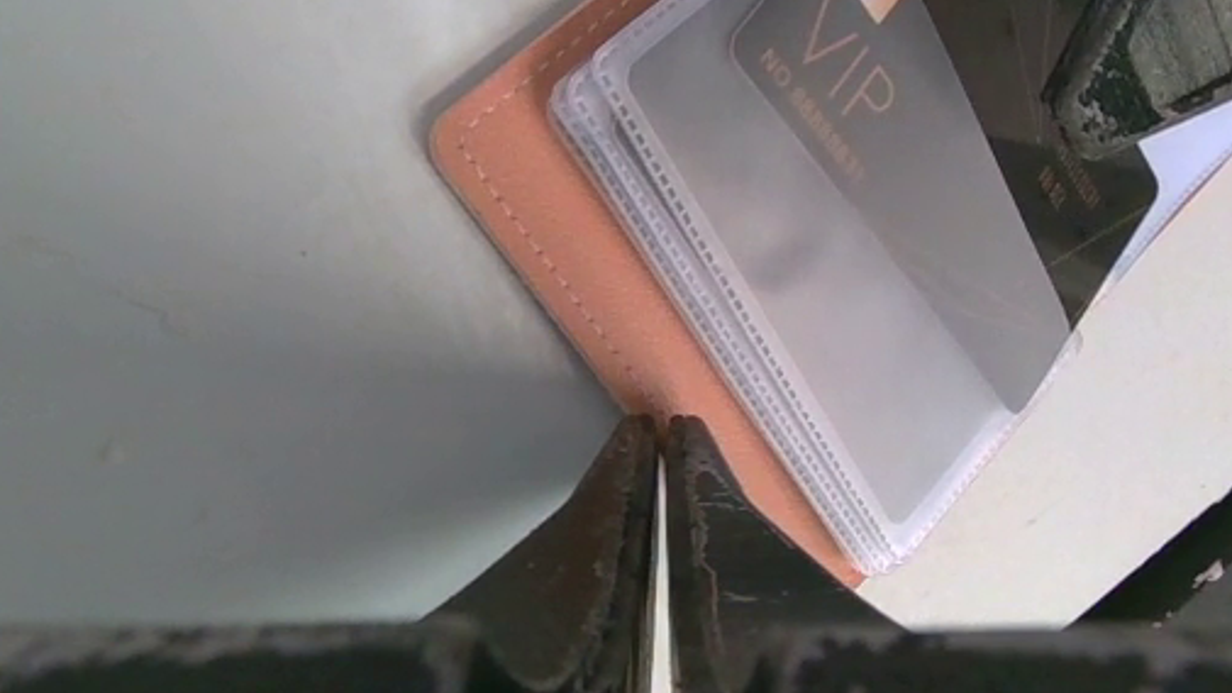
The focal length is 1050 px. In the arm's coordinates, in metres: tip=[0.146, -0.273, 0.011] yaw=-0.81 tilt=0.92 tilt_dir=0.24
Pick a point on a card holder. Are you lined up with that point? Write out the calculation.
Card holder: at (515, 201)
Where the gripper would land, going straight down: (642, 432)
Error right in the image ≈ -0.021 m
Error up in the image ≈ 0.034 m
Image right, in the arm's axes = (cos(yaw), sin(yaw)) = (cos(-0.81), sin(-0.81)) = (0.689, -0.724)
Image up, in the arm's axes = (-sin(yaw), cos(yaw)) = (0.724, 0.689)
Move = error right * image right + error up * image up = -0.021 * (0.689, -0.724) + 0.034 * (0.724, 0.689) = (0.010, 0.039) m
Goal = tip + move = (0.146, -0.273) + (0.010, 0.039) = (0.156, -0.234) m
Distance to move = sqrt(0.010^2 + 0.039^2) = 0.040 m
Lined up (within 0.02 m)? 0.040 >= 0.02, so no
